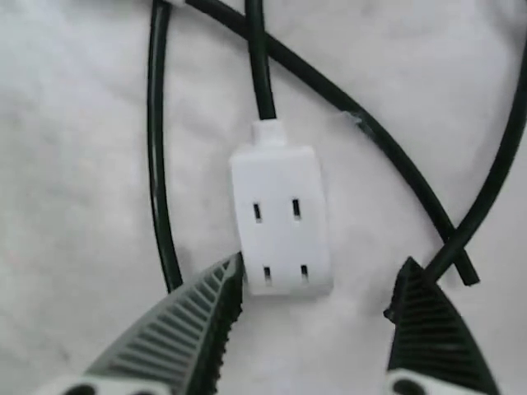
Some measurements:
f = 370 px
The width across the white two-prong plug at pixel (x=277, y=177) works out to 1.2 inches.
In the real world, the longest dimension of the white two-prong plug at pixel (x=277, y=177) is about 2.4 inches.
